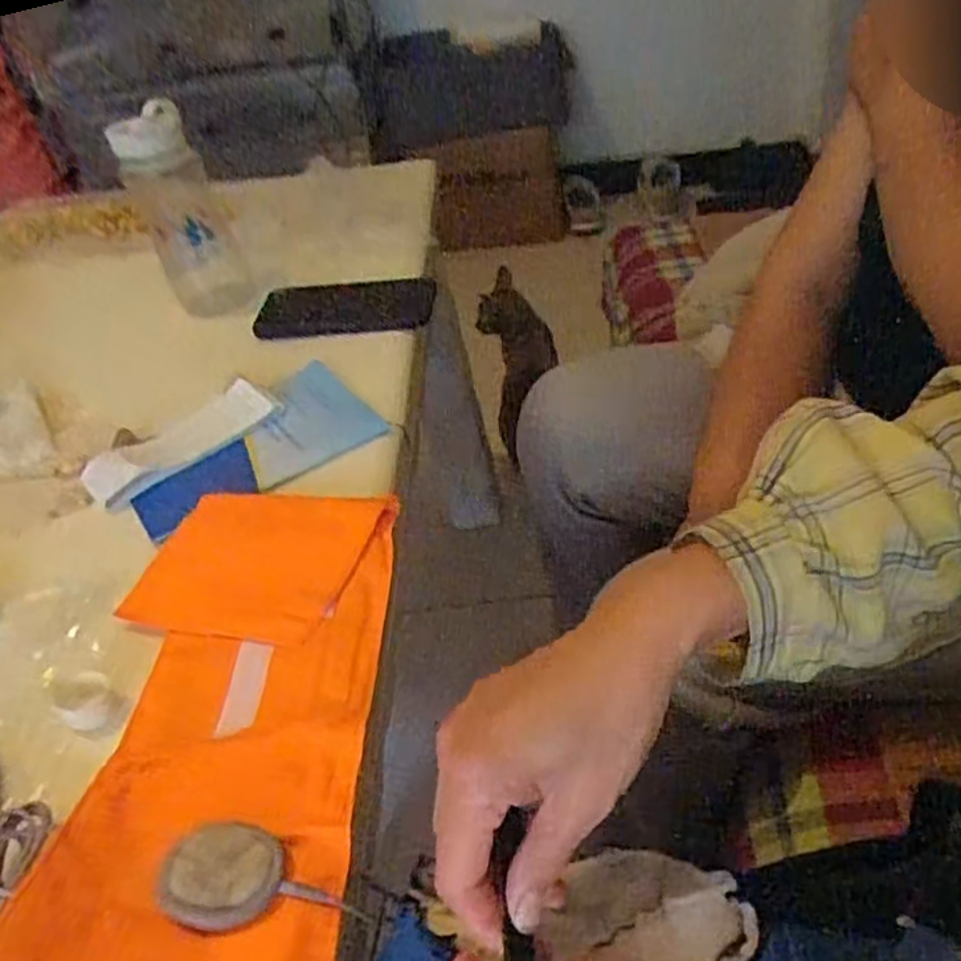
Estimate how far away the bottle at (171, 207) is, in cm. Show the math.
Edge pixels: (141, 107), (235, 312)
Actual size ~ 22.1 cm
Size in pixels = sqrt((235 - 141)**2 + (312 - 107)**2) = 226 px
Focal length ~ 790 px
Distance = focal length * actual size / size in pixels = 790 * 22.1 / 226 = 77.3 cm
